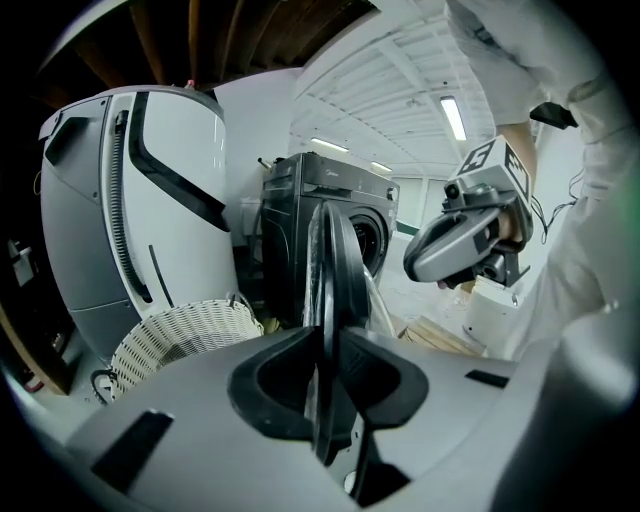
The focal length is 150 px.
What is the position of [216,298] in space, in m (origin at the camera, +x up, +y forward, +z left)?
(-0.151, 0.445, 0.360)

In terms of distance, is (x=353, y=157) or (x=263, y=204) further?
(x=353, y=157)

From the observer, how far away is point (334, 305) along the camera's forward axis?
0.103 metres

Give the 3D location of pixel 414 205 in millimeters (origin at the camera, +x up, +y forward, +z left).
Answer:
(1908, 5160, -3585)

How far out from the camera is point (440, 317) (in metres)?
1.443

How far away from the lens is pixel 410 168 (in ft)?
14.702

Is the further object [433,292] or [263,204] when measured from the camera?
[433,292]

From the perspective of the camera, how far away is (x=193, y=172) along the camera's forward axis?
1.018 feet

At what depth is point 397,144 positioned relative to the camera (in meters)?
3.235

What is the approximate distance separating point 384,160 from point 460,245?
5.846 metres

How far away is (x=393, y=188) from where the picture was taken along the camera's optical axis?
25.94 inches

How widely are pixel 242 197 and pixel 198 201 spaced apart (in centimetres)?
134.8

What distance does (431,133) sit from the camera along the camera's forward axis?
224.5 cm

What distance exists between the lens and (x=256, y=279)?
1161 mm

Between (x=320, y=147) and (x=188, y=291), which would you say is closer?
(x=188, y=291)

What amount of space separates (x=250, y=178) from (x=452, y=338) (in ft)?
8.588

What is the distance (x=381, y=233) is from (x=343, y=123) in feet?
11.375

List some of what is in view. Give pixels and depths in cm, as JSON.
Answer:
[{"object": "washing machine", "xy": [291, 220], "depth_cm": 48.3}]
